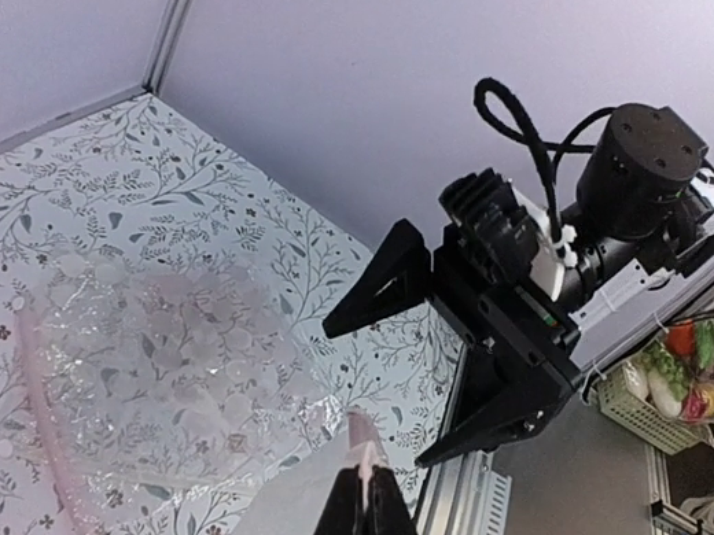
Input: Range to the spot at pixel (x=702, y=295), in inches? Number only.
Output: 26.0
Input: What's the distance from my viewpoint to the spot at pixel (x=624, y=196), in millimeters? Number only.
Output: 218
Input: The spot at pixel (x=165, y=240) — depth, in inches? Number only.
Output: 22.5
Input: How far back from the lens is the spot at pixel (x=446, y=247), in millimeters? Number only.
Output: 281
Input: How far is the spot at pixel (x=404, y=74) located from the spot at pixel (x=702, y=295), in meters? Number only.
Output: 0.631
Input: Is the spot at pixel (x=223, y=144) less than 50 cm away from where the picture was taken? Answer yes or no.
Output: no
